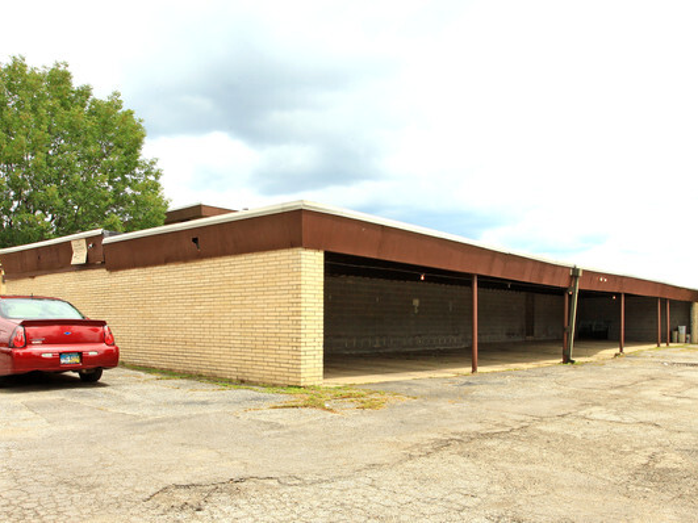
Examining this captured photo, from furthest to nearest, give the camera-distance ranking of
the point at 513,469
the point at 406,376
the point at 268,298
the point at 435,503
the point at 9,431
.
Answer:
the point at 406,376 > the point at 268,298 > the point at 9,431 > the point at 513,469 > the point at 435,503

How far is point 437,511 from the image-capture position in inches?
158

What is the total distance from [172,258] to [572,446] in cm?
910

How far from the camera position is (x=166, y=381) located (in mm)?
10754

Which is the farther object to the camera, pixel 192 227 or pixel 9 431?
pixel 192 227

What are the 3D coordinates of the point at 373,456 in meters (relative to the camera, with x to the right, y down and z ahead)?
(0.23, 1.84, 5.46)

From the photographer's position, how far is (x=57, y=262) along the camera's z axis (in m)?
16.5

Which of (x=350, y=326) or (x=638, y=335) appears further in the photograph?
(x=638, y=335)

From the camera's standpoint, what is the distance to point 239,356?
1075 centimetres

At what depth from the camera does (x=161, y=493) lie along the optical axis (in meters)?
4.27

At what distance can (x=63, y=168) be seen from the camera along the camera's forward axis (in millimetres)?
27109

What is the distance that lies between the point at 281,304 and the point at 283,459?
4.84 meters

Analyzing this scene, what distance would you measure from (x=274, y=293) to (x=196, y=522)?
6529mm

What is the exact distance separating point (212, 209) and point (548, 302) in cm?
1875

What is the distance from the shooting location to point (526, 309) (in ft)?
96.0

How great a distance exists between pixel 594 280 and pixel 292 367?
13654mm

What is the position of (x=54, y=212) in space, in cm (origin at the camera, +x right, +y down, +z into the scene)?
(-1365, -228, 2691)

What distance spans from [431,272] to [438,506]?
14.7 metres

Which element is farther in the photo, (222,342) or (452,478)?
(222,342)

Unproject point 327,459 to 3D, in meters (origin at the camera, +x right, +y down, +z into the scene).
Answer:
(-0.19, 1.82, 5.32)

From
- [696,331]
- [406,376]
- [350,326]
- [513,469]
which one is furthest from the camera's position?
[696,331]

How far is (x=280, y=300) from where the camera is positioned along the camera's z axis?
10017mm

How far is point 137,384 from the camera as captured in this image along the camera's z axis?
10254 mm
